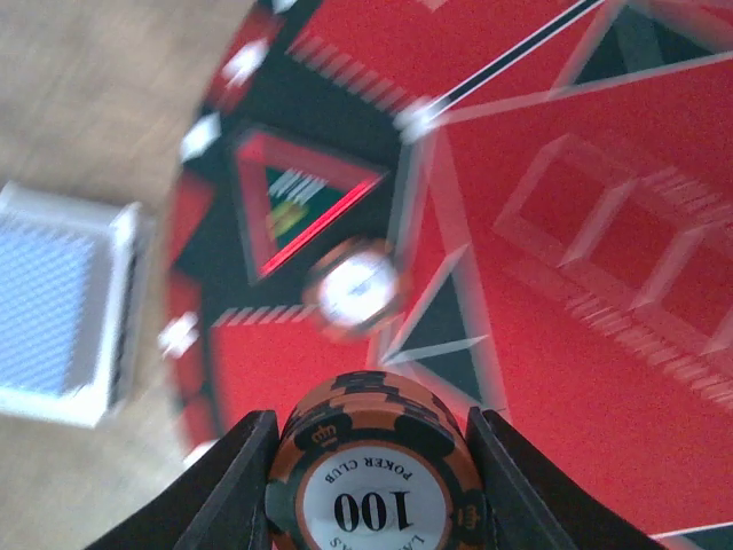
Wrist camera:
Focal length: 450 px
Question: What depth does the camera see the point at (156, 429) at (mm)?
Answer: About 211 millimetres.

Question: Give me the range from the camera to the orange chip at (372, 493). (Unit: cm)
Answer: About 7.8 centimetres.

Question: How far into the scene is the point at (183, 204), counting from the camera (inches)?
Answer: About 8.3 inches.

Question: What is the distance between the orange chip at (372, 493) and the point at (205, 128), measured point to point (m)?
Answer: About 0.188 metres.

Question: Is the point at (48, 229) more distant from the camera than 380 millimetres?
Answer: No.

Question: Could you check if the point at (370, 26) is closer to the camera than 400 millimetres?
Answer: Yes.

